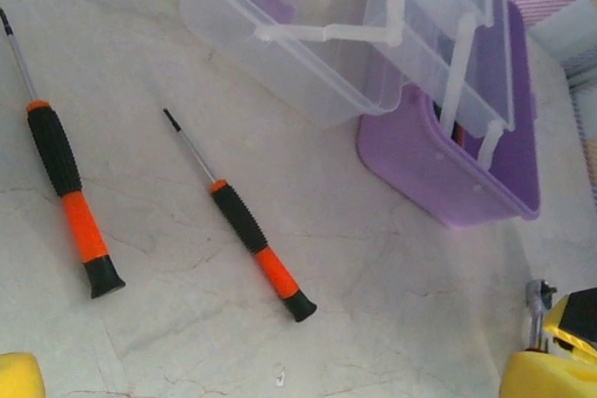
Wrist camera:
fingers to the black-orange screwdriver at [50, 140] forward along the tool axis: 5.2in
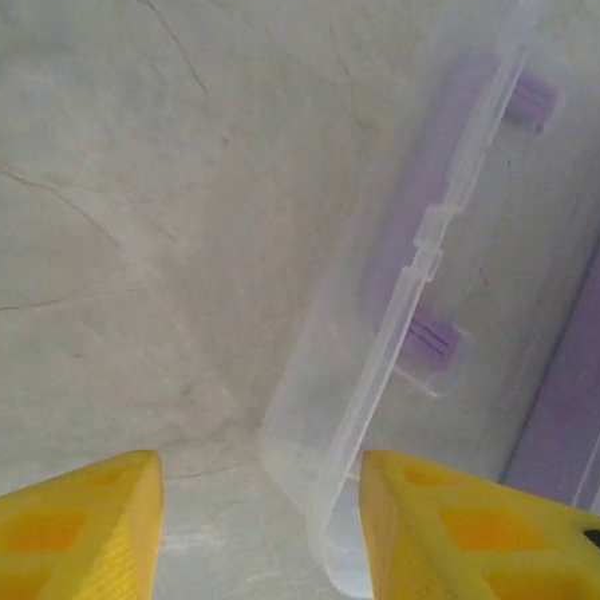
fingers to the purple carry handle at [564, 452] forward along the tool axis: 4.7in
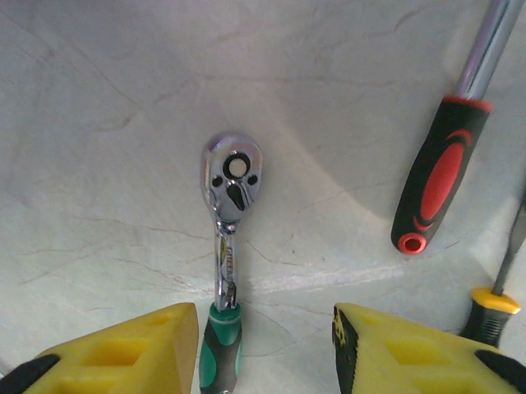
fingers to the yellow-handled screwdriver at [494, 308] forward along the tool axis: 1.5in
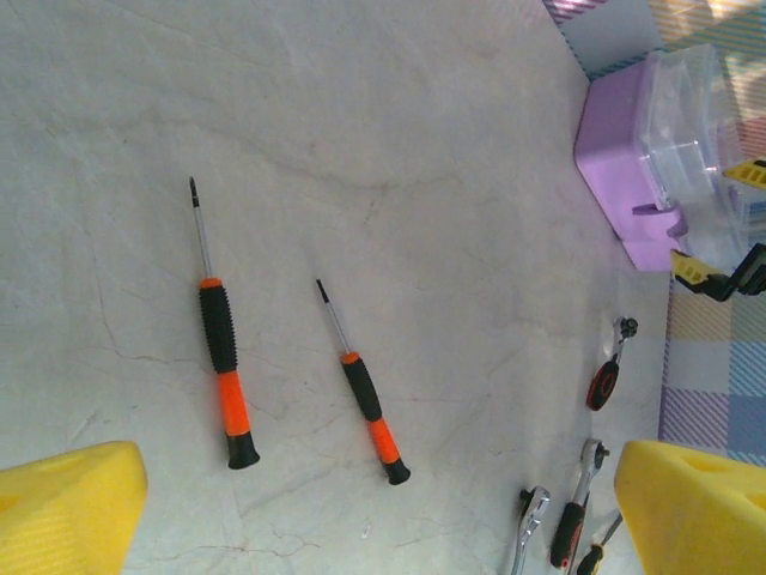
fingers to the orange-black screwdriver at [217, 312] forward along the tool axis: 5.2in
